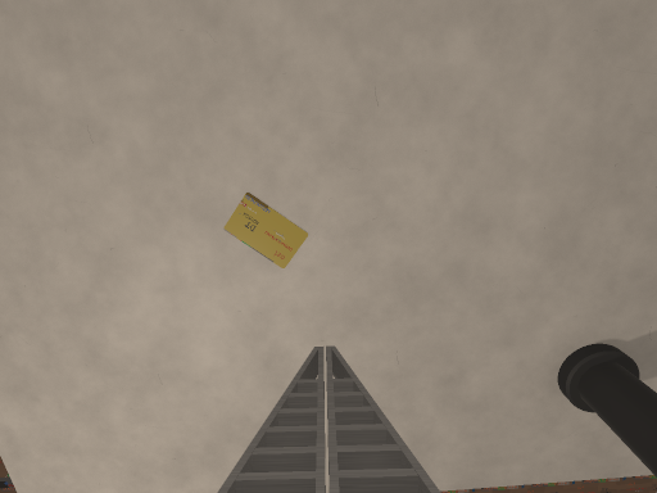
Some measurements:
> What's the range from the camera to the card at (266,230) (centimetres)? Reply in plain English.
The depth of the card at (266,230) is 42.2 cm.
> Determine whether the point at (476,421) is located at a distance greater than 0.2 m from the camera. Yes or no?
Yes.
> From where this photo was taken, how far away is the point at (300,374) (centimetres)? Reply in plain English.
Along the camera's viewing axis, the point at (300,374) is 12.6 cm out.
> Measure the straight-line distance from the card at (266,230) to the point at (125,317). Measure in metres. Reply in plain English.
The card at (266,230) and the point at (125,317) sit about 0.218 m from each other.
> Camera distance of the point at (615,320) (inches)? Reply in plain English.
In this image, the depth of the point at (615,320) is roughly 17.6 in.
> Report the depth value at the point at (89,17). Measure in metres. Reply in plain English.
The estimated depth of the point at (89,17) from the camera is 0.366 m.
